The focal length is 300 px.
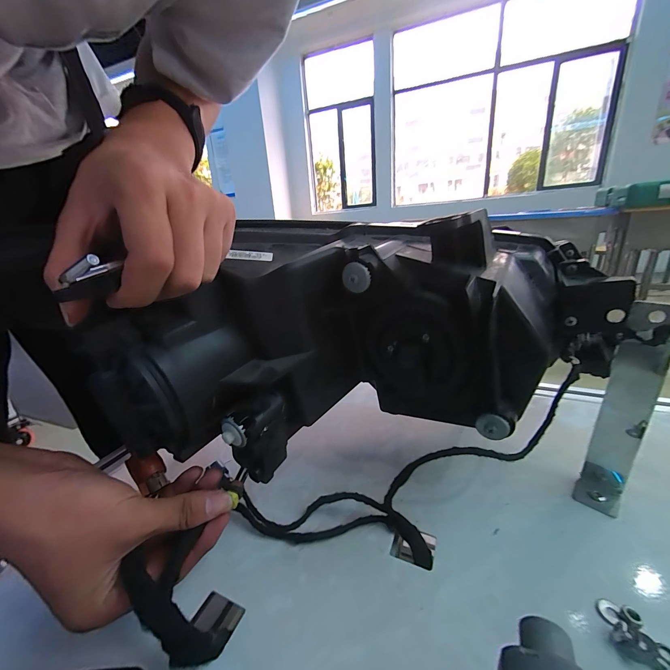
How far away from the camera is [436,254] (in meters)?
0.24

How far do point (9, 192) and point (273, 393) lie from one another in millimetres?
311

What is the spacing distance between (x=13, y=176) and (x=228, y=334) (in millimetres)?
278

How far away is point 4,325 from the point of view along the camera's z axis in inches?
8.52

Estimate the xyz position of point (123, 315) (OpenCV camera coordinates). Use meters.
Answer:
(-0.132, -0.012, 0.190)

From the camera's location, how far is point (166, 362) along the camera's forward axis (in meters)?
0.19

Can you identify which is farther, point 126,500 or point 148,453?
point 148,453

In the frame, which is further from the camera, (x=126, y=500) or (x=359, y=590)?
(x=359, y=590)

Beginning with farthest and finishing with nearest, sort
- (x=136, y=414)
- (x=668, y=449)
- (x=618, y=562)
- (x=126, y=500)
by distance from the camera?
1. (x=668, y=449)
2. (x=618, y=562)
3. (x=136, y=414)
4. (x=126, y=500)

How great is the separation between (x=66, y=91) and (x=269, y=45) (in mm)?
237

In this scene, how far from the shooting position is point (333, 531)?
0.822 ft

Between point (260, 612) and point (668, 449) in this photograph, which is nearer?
point (260, 612)

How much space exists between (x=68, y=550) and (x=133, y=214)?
17.3 cm

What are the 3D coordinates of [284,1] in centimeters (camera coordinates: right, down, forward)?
(-3.5, -23.6, 21.5)

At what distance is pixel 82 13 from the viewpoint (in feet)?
0.56

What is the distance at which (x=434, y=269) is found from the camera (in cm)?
23.4

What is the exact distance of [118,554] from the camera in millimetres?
170

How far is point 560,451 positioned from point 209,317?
35.1cm

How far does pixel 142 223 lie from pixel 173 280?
2.9cm

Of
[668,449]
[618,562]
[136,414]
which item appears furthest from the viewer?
[668,449]

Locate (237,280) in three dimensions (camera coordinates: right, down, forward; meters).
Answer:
(-0.067, -0.038, 0.208)

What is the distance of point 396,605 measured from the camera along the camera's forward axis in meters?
0.20

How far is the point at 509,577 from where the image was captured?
8.62 inches
